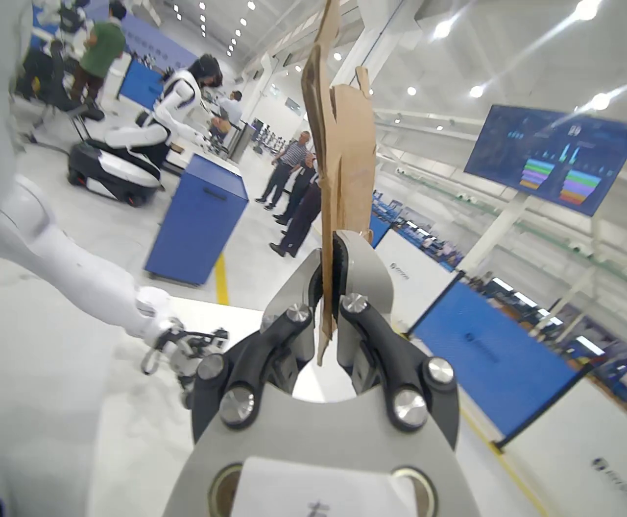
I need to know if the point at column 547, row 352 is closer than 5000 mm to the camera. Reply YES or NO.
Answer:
YES.
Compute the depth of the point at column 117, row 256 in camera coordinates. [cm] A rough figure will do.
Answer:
164 cm.
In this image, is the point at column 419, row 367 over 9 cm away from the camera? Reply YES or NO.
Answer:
NO.
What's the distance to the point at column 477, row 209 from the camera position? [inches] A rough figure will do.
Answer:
148 in.
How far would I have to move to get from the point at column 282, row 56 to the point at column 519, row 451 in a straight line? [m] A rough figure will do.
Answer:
8.17 m.
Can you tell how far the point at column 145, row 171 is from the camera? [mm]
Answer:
2222 mm.
